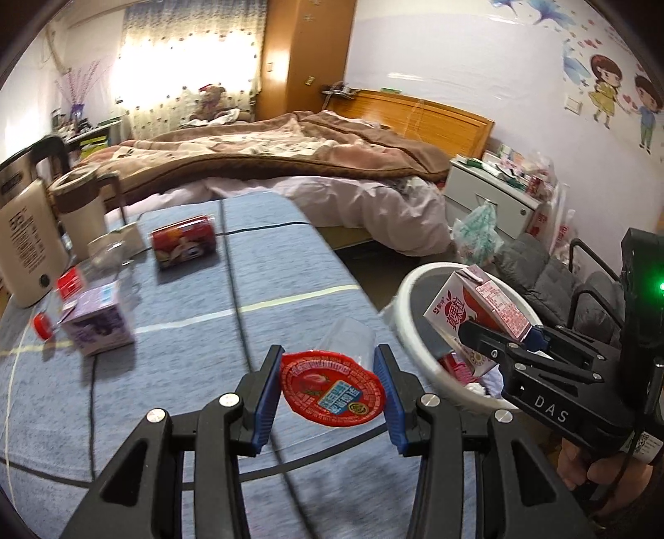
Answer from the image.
Who's farther from the camera here, the surface at (282,85) or the surface at (252,389)? Tell me briefly.
=> The surface at (282,85) is more distant.
Who's farther from the camera here, the surface at (333,70) or the surface at (372,213)? Tell me briefly.
=> The surface at (333,70) is more distant.
Who's farther from the camera here, the surface at (341,440) or the surface at (155,290)? Tell me briefly.
=> The surface at (155,290) is more distant.
Find the depth of the surface at (364,93). A rough figure will do. Tell me briefly.
=> About 1.52 meters.
Estimate the distance that separates the surface at (341,440) and the surface at (364,93). A rough figure will do. Tell me briefly.
=> roughly 2.09 meters
